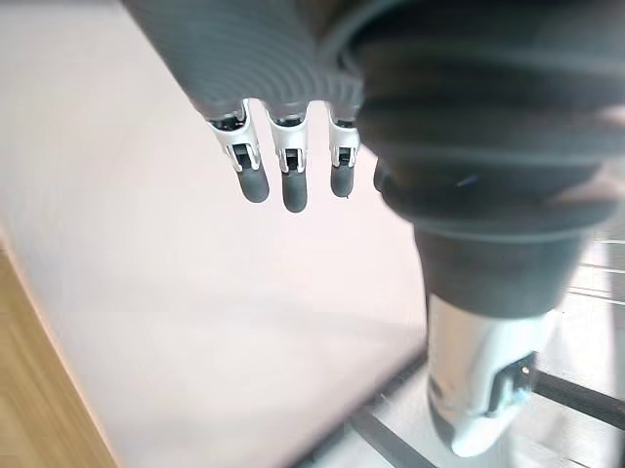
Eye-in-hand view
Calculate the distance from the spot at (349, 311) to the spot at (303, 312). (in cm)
Estimated: 9.5 cm.
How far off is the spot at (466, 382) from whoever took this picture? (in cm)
Its depth is about 8.2 cm.
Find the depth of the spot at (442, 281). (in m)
Somewhere near 0.069 m.
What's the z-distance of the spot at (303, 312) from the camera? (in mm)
It's 437 mm away.
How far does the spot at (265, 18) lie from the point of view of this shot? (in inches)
It's 2.3 in away.
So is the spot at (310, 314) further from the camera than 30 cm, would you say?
yes
